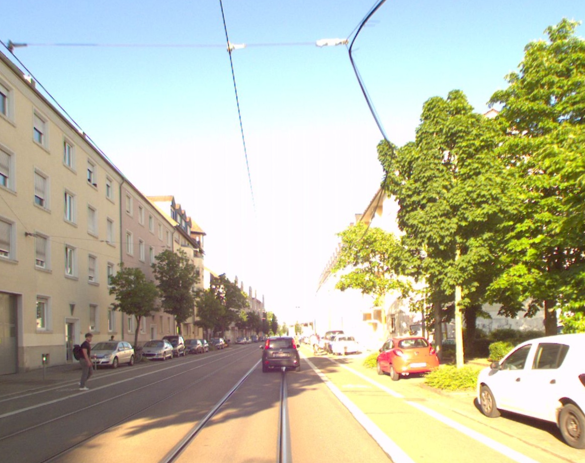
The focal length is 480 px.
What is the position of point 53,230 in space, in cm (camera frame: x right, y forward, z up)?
(-1298, 2618, -4)

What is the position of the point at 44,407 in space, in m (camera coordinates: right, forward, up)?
(-5.57, 10.02, -3.86)

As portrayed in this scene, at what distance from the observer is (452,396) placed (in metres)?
11.3

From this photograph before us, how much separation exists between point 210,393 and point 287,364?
23.8ft

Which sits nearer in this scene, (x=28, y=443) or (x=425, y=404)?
(x=28, y=443)

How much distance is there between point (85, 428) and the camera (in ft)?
24.3

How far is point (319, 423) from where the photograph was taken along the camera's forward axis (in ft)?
25.0

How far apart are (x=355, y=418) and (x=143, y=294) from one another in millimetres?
23927

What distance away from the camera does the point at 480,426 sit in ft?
24.9

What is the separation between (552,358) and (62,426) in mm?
7956

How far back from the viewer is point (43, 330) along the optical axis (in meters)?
23.7

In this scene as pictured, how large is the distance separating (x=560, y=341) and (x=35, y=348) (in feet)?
76.2

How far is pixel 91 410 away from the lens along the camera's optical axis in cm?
944

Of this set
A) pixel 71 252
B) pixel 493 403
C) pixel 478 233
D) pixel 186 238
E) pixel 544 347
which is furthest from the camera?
pixel 186 238

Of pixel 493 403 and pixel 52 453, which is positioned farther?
pixel 493 403

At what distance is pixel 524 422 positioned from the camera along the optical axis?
780 cm

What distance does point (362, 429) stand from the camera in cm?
706

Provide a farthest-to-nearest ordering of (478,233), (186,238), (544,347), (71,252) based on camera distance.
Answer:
(186,238) > (71,252) > (478,233) > (544,347)

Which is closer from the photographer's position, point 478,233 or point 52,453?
point 52,453

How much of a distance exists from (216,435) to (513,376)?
16.5 ft

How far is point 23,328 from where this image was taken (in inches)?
863

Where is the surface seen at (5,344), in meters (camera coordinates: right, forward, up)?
(-13.01, 20.78, -4.98)

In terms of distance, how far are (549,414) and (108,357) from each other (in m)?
21.7
